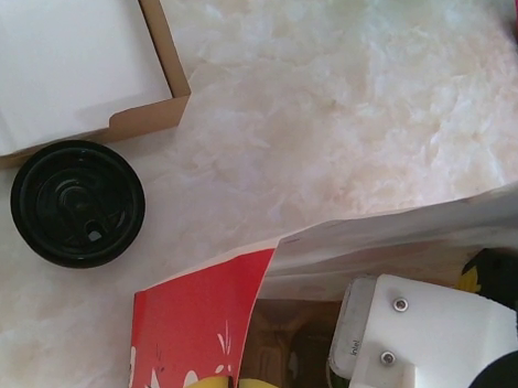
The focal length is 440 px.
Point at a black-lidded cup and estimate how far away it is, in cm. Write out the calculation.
Position in the image: (78, 202)
Endpoints: (30, 157), (124, 250)
Span in the image = sqrt((124 - 30)**2 + (250 - 157)**2) = 132 px
Physical span ~ 9.0 cm
Depth = focal length * physical span / span in the image = 440 * 9.0 / 132 = 30.0 cm
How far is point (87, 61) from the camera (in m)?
0.335
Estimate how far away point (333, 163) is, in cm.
40.4
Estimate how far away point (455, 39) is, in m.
0.468
